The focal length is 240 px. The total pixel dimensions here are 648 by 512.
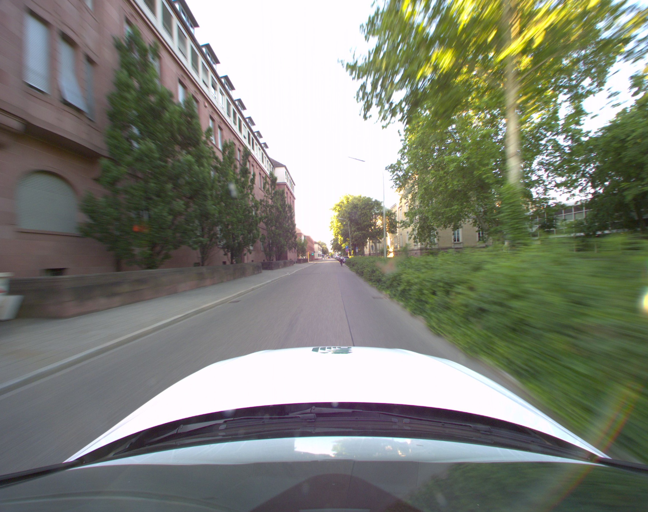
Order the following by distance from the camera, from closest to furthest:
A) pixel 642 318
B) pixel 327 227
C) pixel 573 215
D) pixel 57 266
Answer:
pixel 642 318
pixel 57 266
pixel 573 215
pixel 327 227

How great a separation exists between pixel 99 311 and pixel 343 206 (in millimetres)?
57257

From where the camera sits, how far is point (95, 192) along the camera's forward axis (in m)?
10.3

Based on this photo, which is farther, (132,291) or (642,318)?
(132,291)

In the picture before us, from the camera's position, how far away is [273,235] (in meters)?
36.5

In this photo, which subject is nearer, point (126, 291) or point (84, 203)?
point (126, 291)

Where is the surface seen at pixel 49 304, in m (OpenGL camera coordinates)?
(-7.29, -1.27, -6.33)

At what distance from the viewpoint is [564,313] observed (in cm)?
287

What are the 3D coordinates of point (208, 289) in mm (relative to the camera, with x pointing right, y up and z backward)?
(-5988, -1706, -12087)

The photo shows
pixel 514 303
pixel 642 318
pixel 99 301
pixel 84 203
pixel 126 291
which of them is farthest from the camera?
pixel 84 203

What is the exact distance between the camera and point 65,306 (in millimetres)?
6335

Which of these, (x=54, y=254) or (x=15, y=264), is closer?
(x=15, y=264)

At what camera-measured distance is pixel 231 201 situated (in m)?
14.7

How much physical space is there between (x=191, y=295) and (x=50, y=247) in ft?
15.6

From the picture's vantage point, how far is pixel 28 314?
635 cm

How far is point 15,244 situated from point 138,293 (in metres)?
3.58

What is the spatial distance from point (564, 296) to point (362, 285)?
1023 centimetres

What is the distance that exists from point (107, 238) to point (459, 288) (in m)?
13.7

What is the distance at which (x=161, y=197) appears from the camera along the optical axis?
995 centimetres

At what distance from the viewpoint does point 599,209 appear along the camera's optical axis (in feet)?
116

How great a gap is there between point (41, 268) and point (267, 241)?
96.4 ft

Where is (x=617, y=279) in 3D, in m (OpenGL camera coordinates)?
(3.88, -0.33, -3.26)

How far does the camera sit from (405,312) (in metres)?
6.64
